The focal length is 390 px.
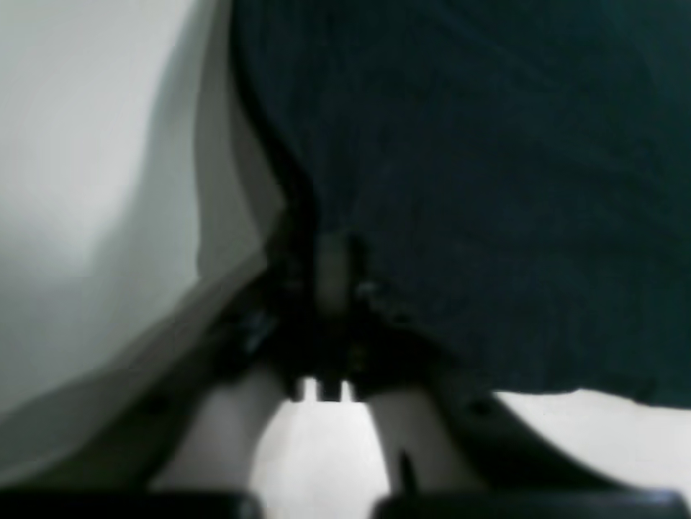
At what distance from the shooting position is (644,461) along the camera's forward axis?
207mm

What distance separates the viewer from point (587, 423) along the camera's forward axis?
186 millimetres

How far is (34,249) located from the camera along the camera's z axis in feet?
0.286

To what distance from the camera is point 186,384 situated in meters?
0.065

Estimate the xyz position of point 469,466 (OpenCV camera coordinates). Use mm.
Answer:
(17, 28, 54)

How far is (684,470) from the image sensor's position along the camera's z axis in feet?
0.716

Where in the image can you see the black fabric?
(499,181)

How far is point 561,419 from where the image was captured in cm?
17.8

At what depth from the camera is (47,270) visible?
0.088 metres

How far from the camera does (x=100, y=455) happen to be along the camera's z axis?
51mm
